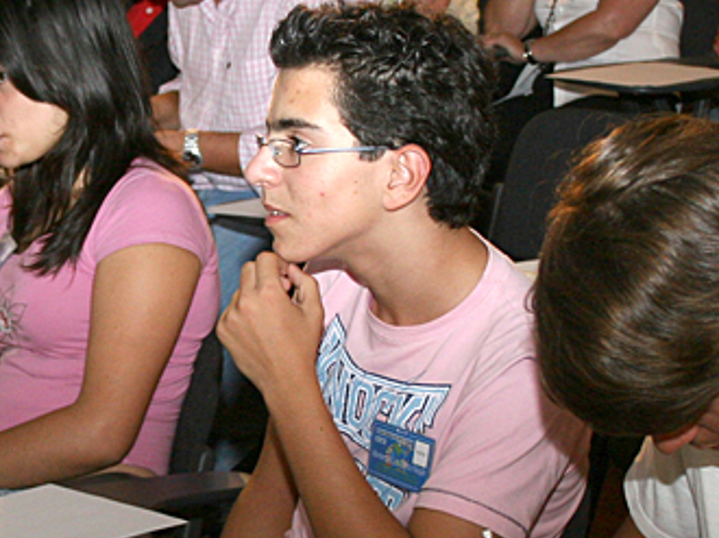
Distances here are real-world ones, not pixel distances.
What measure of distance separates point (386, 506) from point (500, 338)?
8.3 inches

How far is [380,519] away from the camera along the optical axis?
1200mm

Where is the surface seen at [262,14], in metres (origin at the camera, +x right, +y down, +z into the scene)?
(-0.21, -0.56, 2.80)

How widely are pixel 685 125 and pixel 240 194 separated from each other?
1902mm

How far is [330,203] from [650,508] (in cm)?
44

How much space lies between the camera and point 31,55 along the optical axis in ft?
5.86

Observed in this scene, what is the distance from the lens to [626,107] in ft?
11.4

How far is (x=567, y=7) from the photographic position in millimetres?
3856

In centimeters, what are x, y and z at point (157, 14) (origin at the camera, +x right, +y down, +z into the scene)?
(-55, -69, 346)

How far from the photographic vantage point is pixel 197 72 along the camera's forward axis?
3004mm

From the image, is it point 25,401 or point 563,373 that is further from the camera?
point 25,401

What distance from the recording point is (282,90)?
1394mm

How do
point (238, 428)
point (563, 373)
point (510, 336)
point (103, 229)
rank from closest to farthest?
point (563, 373)
point (510, 336)
point (103, 229)
point (238, 428)

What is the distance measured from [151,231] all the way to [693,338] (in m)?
0.92

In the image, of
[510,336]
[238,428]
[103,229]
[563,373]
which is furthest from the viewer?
[238,428]

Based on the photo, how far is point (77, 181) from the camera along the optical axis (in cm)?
182

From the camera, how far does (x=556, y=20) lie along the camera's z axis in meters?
3.90

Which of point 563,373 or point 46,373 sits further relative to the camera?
point 46,373

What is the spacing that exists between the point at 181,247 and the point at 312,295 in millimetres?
407

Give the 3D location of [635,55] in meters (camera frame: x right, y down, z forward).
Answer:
(0.77, -0.60, 3.70)

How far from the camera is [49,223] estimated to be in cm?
180

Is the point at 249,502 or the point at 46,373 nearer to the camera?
the point at 249,502

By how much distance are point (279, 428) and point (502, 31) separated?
3133 millimetres
